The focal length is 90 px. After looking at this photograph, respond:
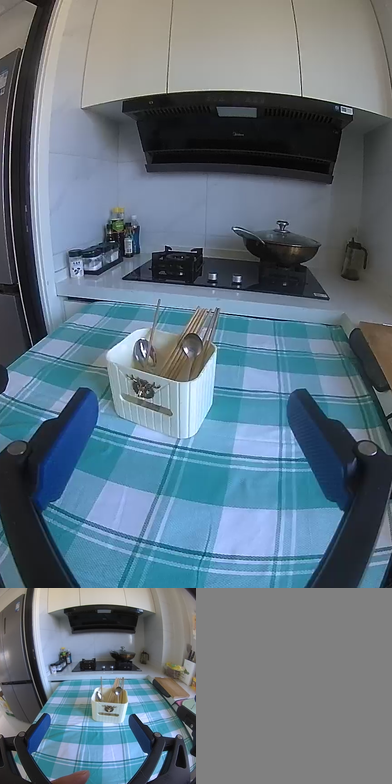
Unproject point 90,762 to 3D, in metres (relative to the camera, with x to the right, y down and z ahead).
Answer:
(-0.018, 0.276, 0.251)

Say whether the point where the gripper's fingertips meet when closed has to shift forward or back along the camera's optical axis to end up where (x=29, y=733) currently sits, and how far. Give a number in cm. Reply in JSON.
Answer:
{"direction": "back", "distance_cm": 6.9}

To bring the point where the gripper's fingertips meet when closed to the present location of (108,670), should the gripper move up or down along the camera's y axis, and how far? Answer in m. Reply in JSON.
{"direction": "up", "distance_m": 0.196}

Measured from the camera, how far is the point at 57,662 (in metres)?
0.98

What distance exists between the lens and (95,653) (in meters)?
1.31

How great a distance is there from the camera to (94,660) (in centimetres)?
111.9

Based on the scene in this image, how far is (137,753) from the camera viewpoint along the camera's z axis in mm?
273

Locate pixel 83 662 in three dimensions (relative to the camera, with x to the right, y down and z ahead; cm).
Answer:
(-16.0, -27.3, 105.7)

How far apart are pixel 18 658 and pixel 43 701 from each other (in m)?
0.58

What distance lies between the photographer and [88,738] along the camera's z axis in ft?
1.16

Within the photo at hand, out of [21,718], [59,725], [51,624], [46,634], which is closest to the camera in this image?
[59,725]

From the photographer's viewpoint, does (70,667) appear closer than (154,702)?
No

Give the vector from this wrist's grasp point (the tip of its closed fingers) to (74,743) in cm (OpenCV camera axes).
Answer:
(-8.0, 20.1, 19.6)

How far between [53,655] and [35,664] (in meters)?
0.33

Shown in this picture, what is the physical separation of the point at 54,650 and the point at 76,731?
98.5 cm

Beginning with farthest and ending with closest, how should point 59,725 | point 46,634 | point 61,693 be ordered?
1. point 46,634
2. point 61,693
3. point 59,725

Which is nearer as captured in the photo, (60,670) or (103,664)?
(60,670)

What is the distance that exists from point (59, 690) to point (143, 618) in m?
1.50

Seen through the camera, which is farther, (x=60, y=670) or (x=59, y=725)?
(x=60, y=670)

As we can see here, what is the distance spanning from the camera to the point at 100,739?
34.4 centimetres

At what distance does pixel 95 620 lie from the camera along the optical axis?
958mm

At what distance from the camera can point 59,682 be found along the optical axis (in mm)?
889

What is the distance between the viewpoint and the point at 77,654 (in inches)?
51.74

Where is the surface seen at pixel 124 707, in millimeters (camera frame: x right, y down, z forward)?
(115, 92, 376)

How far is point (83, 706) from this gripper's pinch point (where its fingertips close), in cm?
42.7

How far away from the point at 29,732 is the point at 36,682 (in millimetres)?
936

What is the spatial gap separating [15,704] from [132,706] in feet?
5.05
